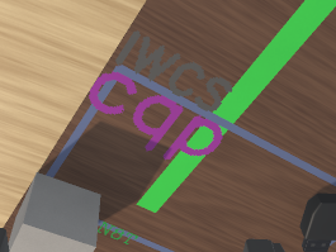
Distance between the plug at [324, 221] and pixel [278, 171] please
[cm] Approximately 3.3cm.
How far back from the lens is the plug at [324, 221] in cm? That's 23.6cm.
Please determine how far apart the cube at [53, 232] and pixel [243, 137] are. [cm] My estimate is 9.4cm.
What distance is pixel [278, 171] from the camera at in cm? Close to 23.0cm.
